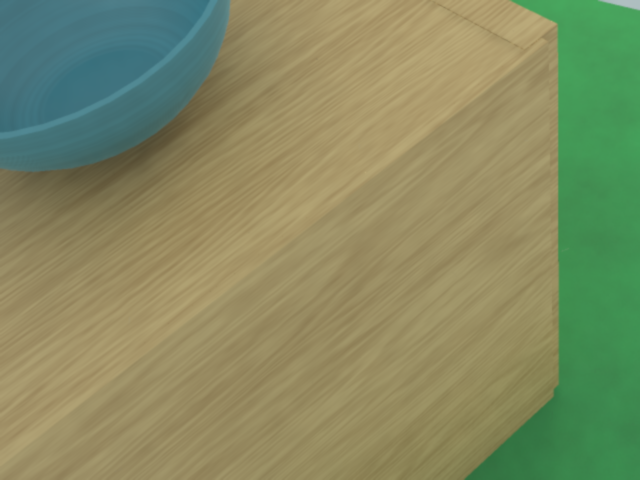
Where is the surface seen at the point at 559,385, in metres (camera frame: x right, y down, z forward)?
(0.159, 0.096, 0.535)

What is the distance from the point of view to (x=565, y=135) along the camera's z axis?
2.176 feet

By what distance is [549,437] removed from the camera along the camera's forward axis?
1.694ft

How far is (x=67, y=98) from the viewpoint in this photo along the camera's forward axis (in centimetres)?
34.3

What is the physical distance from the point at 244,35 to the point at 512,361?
23.6cm

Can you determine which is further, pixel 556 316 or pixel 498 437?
pixel 498 437

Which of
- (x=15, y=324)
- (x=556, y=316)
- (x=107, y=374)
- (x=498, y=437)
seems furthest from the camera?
(x=498, y=437)

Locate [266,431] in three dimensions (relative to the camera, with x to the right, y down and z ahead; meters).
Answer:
(-0.022, 0.078, 0.331)

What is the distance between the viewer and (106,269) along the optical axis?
28.4 cm

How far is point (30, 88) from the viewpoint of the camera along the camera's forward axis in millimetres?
351

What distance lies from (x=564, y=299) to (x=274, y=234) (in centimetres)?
35.4

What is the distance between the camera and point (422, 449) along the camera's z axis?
44.4 cm

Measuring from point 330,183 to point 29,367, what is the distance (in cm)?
11.8

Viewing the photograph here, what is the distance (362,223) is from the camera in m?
0.293

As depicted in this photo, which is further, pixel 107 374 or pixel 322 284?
pixel 322 284

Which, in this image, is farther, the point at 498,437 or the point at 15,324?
the point at 498,437

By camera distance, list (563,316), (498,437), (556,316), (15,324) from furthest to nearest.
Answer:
(563,316) > (498,437) > (556,316) > (15,324)

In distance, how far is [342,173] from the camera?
0.286 metres

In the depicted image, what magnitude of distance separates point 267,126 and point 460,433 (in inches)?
9.53

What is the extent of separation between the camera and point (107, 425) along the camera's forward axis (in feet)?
0.875

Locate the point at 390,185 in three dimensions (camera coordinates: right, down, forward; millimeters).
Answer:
(25, -20, 290)

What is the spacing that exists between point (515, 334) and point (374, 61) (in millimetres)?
189

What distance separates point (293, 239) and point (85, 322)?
7.5cm
